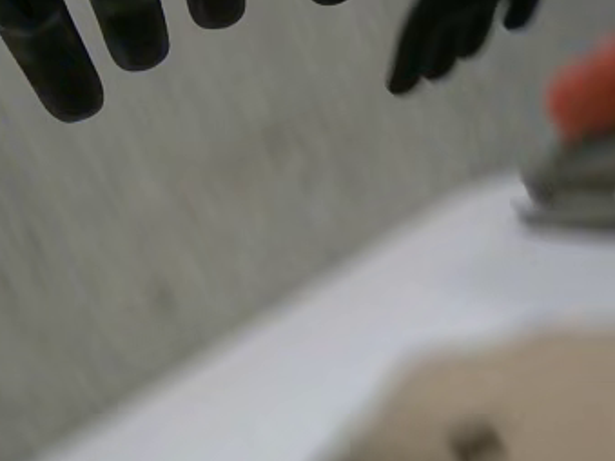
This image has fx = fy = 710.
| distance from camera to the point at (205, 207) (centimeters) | 71 |
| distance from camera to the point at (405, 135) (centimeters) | 86 |
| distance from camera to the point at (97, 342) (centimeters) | 64 |
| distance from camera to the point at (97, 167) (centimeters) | 65 |
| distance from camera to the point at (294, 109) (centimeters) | 77 |
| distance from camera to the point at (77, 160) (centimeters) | 64 |
